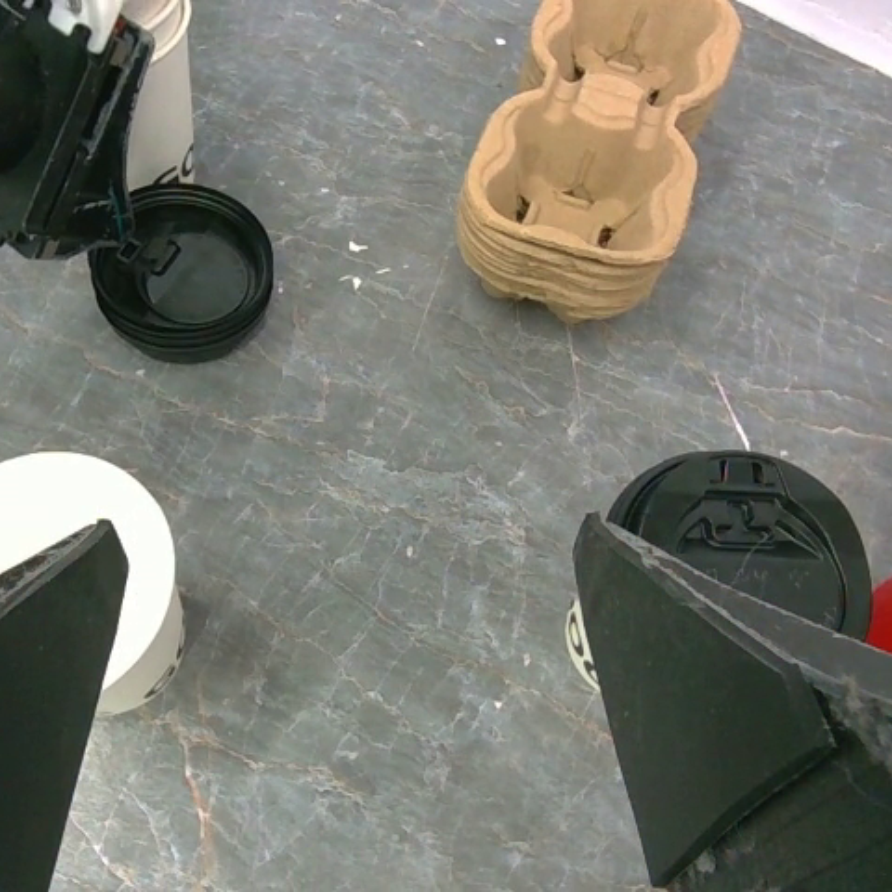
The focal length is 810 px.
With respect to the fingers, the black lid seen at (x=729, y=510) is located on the right.
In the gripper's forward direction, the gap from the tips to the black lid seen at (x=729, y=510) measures 7.7 cm.
